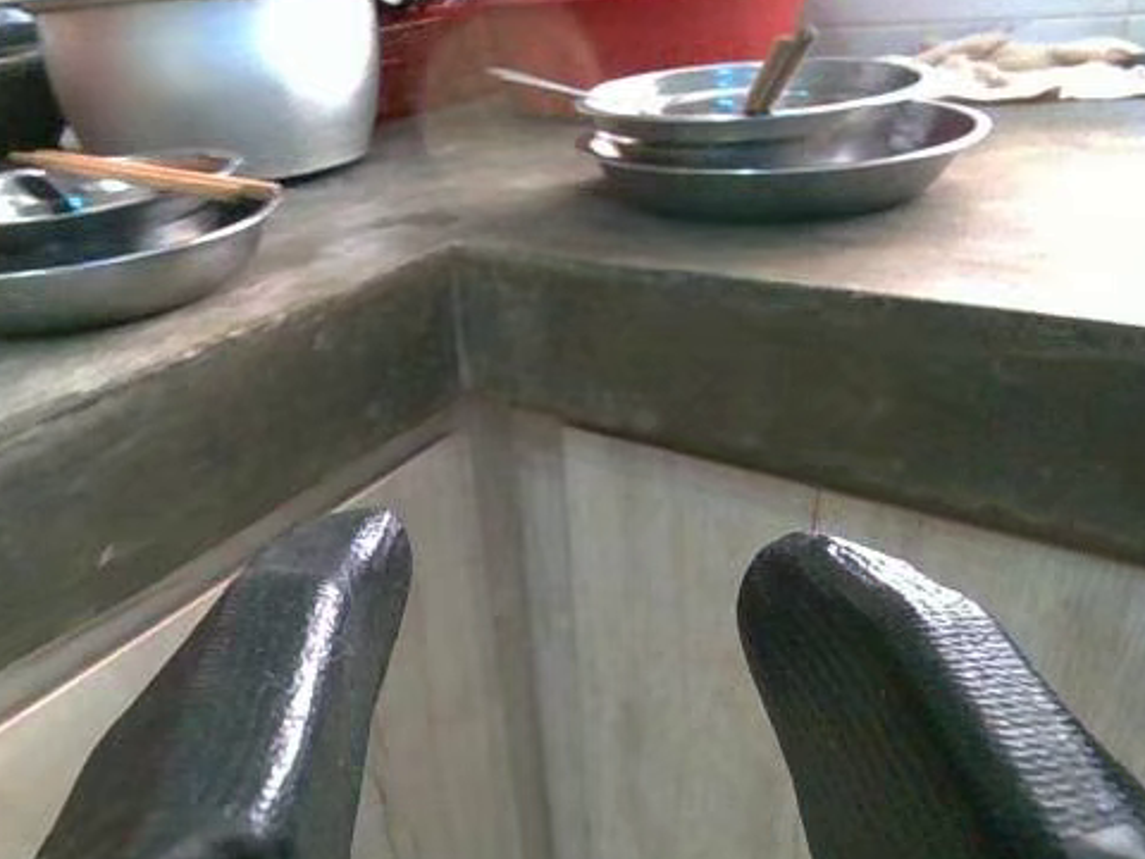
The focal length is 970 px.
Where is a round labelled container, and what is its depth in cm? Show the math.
Pixel: (580, 36)
Edge pixels: (491, 46), (800, 13)
Size in pixels = sqrt((800 - 491)^2 + (46 - 13)^2) = 311 px
Real size: about 22.5 cm
Distance from the camera = focal length * real size / size in pixels = 970 * 22.5 / 311 = 70.2 cm
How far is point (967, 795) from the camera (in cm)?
6.2
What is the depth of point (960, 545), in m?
0.36
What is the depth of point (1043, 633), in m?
0.36
